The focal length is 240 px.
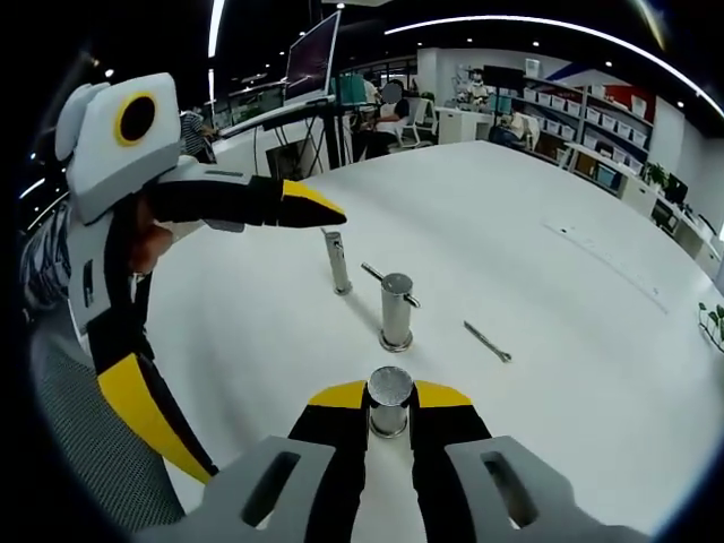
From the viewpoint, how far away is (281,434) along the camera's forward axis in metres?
0.132

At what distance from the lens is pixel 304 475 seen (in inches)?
1.71

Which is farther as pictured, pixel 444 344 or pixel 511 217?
pixel 511 217

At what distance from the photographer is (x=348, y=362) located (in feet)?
0.584

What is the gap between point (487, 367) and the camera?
6.53 inches

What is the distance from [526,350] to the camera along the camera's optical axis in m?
0.171

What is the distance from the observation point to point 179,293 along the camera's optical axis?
24.0 cm

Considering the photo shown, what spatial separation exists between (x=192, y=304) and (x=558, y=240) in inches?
20.36

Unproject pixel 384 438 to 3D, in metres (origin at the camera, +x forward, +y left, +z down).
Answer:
(0.133, -0.005, 0.107)

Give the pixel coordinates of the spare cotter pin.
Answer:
[484, 341]

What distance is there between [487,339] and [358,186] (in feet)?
1.198

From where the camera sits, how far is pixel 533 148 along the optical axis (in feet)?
9.573

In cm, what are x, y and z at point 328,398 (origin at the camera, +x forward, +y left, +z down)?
(8.9, 2.0, 5.0)

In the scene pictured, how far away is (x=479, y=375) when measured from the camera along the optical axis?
162mm

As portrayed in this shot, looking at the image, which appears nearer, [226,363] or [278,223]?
[278,223]

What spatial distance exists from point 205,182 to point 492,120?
4.041 metres

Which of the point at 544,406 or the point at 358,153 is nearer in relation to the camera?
the point at 544,406

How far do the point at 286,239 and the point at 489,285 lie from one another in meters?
0.262
